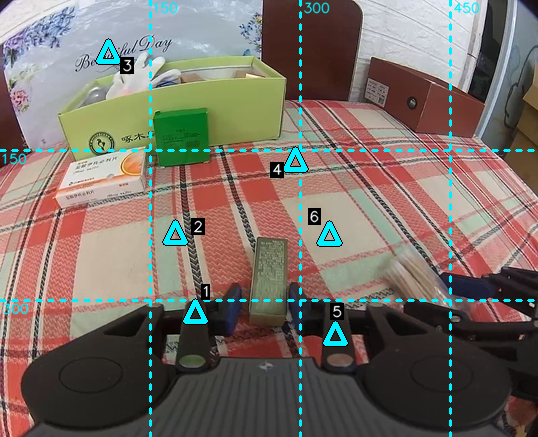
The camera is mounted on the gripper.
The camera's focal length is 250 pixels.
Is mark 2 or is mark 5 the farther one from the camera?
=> mark 2
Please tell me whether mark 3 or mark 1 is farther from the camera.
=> mark 3
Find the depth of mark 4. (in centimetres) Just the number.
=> 29.6
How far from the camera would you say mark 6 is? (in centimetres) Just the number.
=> 22.0
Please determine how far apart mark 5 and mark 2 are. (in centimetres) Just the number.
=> 16.8
